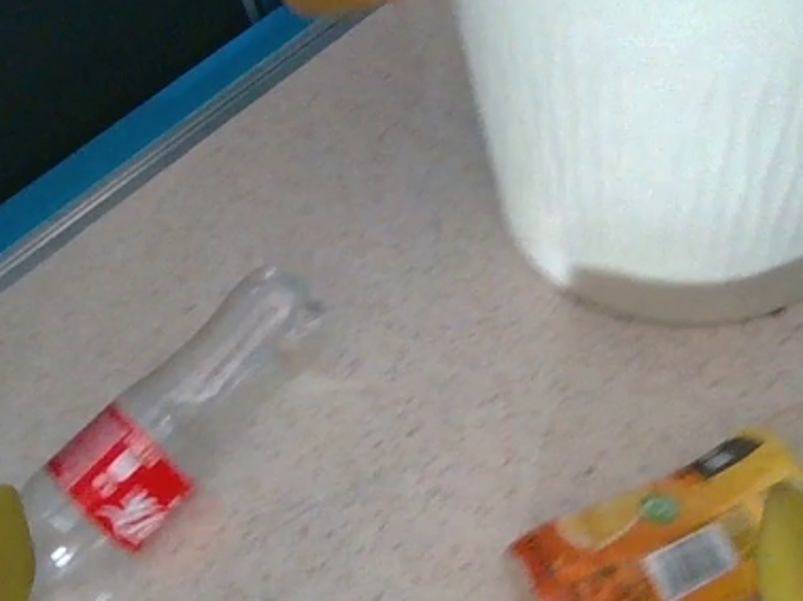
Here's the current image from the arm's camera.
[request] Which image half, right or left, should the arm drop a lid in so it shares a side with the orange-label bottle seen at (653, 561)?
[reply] right
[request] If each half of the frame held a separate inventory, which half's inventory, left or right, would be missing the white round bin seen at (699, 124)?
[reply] left
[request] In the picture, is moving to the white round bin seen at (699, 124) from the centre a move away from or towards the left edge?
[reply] away from
